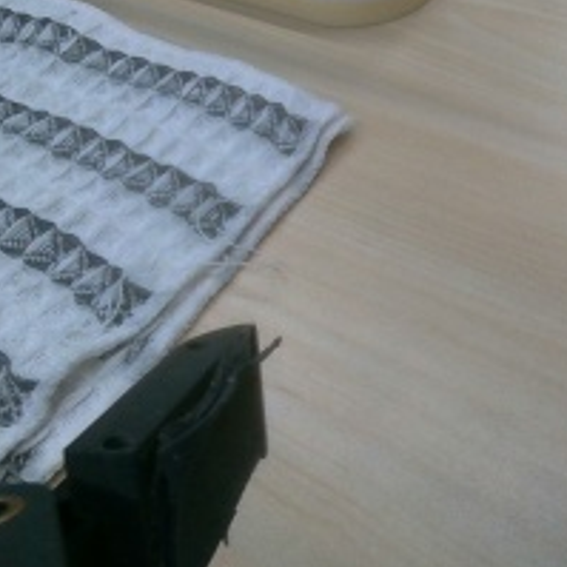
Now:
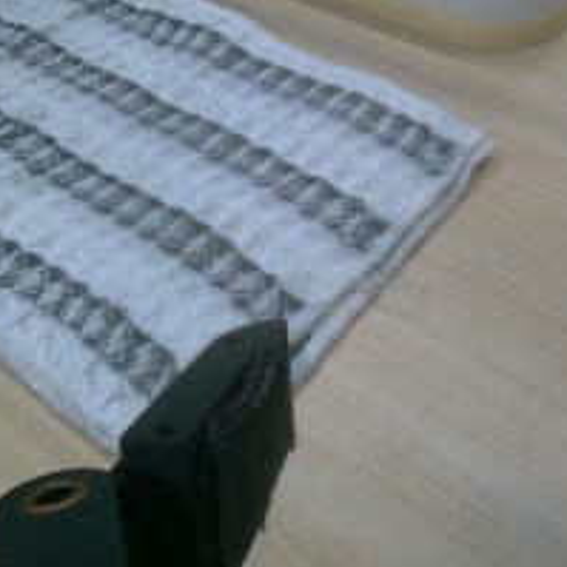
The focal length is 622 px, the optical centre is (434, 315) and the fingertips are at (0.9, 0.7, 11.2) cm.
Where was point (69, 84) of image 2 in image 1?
out of view
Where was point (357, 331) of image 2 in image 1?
[209, 317]
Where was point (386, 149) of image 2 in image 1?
[240, 132]
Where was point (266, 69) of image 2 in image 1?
[118, 60]
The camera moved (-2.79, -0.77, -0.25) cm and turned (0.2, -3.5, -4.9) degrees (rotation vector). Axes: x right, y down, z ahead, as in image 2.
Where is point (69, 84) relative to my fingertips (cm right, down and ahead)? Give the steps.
In image 1: out of view, so can't triangulate
Depth by eye: about 22.8 cm
Right of the camera: about -13.5 cm
Down from the camera: about -8.6 cm
Offset = (right, down, depth) - fingertips = (-13.5, -8.6, 22.8) - (0.9, 0.7, 11.2) = (-14.4, -9.3, 11.6) cm
Is that point where the fingertips would close? no
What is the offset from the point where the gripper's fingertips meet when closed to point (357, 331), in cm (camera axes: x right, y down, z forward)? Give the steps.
In image 1: (209, 317)
Lens distortion: small
Corrected for the turn = (209, 317) rotated by (-0.2, 3.5, 4.9) degrees = (252, 302)
Shift in x = 252 - 357 = -105 px
Pixels from centre = 252 - 434 = -182 px
Depth = (focal length * move right - pixels from centre * move ahead) / shift = (622 * (-2.79) - (-182) * (-0.25)) / (-105) = (-1735.38 - 45.5) / (-105) = -1780.88 / (-105) = 17.0 cm
Right of the camera = (x - centre x) * depth / focal length = (357 - 434) * 17.0 / 622 = -2.1 cm
Down from the camera = (y - centre y) * depth / focal length = (331 - 315) * 17.0 / 622 = 0.4 cm
Offset = (right, down, depth) - fingertips = (-2.1, 0.4, 17.0) - (0.9, 0.7, 11.2) = (-3.0, -0.3, 5.8) cm
Is that point where the fingertips would close? no
